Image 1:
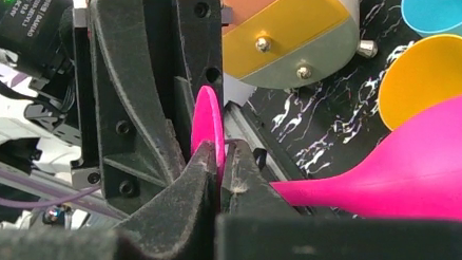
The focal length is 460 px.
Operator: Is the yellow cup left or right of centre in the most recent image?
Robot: right
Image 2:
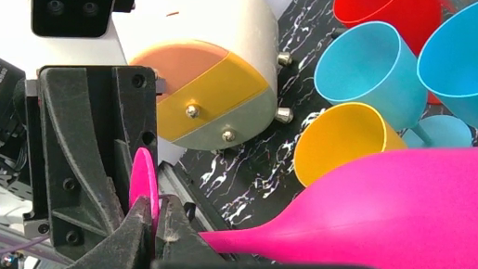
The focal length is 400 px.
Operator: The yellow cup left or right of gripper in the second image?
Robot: right
